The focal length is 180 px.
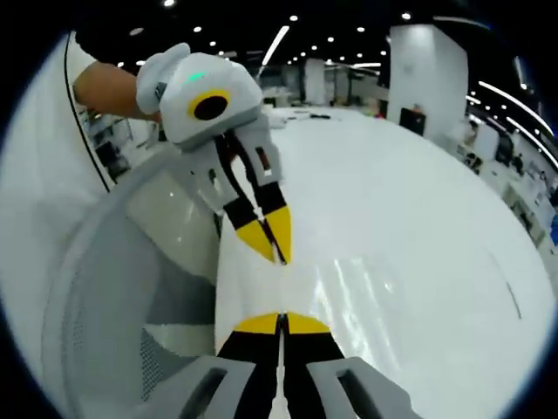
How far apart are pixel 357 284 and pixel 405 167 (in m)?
0.503

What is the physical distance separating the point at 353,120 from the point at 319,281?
3.915 feet

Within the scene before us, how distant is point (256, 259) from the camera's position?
0.875 ft

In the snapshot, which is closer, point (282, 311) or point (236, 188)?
point (236, 188)

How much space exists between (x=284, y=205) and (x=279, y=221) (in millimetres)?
14

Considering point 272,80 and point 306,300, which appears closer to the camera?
point 306,300

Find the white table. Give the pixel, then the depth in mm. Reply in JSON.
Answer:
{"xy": [418, 236], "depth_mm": 278}

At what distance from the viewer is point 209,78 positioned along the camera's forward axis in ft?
0.280

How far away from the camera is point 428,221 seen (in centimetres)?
30.6

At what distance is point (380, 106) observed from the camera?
2.352m

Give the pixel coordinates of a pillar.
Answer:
(418, 66)

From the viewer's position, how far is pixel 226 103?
0.101 metres

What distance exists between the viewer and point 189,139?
11.2 cm

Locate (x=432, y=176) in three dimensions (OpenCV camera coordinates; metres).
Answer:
(0.524, -0.156, 0.461)

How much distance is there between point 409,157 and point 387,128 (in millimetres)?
545

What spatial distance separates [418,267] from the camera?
230 mm

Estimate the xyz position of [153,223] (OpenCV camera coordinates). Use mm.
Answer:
(-210, 2, 257)

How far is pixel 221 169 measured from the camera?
14.2 centimetres

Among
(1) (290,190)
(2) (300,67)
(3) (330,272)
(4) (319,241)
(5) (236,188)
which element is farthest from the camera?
(2) (300,67)
